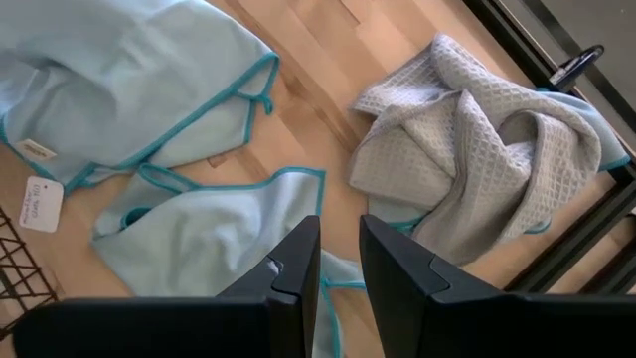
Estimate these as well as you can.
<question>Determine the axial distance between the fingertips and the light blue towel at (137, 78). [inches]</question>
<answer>7.9 in</answer>
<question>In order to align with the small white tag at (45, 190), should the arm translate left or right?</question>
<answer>left</answer>
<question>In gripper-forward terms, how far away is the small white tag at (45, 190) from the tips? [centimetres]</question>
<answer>18.8 cm</answer>
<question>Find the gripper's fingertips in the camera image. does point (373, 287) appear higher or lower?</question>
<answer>lower</answer>
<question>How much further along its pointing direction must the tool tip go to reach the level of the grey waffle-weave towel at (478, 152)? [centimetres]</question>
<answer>16.5 cm</answer>
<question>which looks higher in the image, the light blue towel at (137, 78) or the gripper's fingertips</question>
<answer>the light blue towel at (137, 78)</answer>
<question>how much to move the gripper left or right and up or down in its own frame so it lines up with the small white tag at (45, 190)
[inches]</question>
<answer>left 10.7 in / down 2.5 in</answer>
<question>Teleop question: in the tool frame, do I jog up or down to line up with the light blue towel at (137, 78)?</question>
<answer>up</answer>
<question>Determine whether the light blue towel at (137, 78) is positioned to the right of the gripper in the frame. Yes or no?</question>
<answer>no</answer>
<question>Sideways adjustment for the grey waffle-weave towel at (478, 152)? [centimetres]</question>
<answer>right 12.4 cm</answer>
